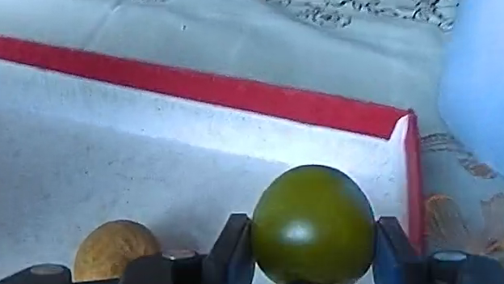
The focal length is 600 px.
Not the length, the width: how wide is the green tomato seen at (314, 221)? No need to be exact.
3 centimetres

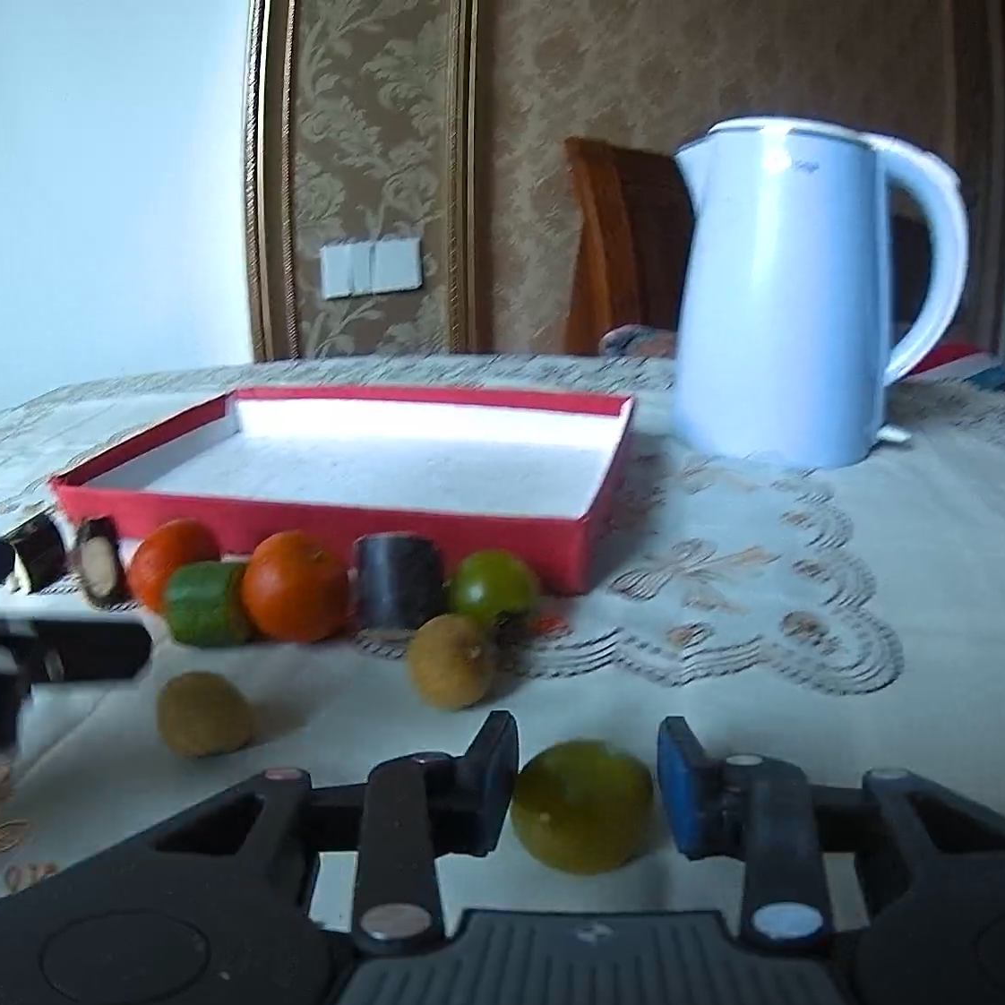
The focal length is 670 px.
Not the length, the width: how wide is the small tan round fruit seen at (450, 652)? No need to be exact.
3 centimetres

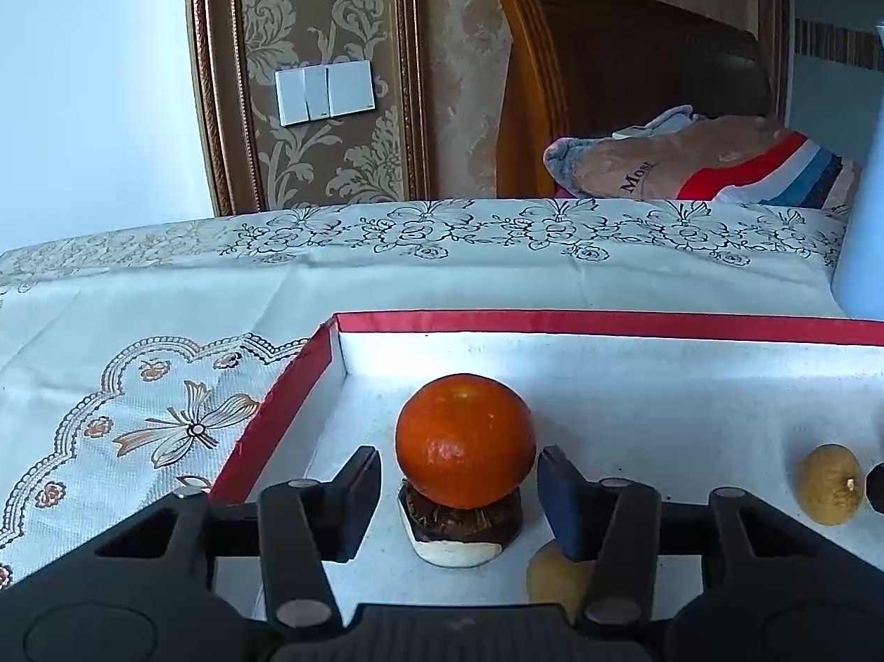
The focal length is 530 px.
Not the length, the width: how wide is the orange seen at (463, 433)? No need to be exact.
4 centimetres

